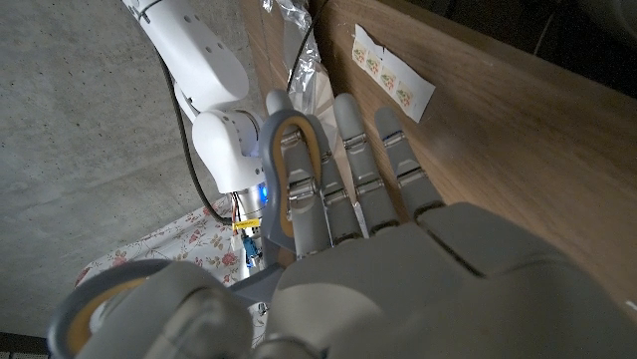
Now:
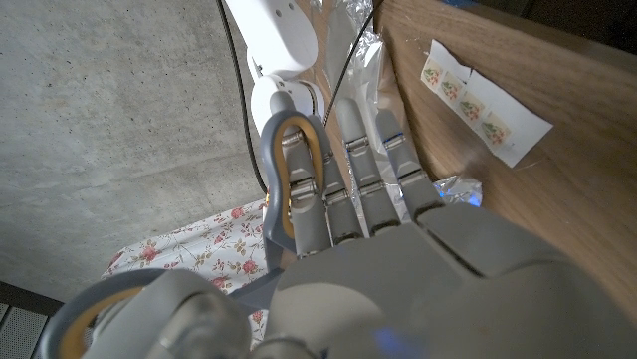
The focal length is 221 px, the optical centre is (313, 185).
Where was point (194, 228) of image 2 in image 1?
[166, 231]
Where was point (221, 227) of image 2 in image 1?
[194, 226]
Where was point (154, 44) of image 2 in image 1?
[91, 40]
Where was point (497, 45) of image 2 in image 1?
[396, 27]
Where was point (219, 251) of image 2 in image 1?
[195, 249]
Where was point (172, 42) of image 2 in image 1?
[112, 37]
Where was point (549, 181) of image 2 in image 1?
[439, 129]
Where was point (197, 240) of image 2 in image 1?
[170, 243]
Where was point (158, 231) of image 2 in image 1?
[126, 241]
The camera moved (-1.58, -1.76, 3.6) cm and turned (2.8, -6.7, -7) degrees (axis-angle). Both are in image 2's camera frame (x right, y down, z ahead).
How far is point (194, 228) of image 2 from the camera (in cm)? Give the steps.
In image 1: (166, 231)
Lens distortion: small
Corrected for the turn = (166, 231) rotated by (-2.8, 6.7, 7) degrees = (195, 223)
Shift in y = 223 - 228 = -5 px, too small to triangulate
Estimated depth ≈ 101.7 cm
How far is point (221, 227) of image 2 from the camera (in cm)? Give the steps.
In image 1: (194, 226)
Lens distortion: small
Corrected for the turn = (194, 226) rotated by (-2.8, 6.7, 7) degrees = (220, 222)
Shift in y = 222 - 227 = -5 px, too small to triangulate
Estimated depth ≈ 100.6 cm
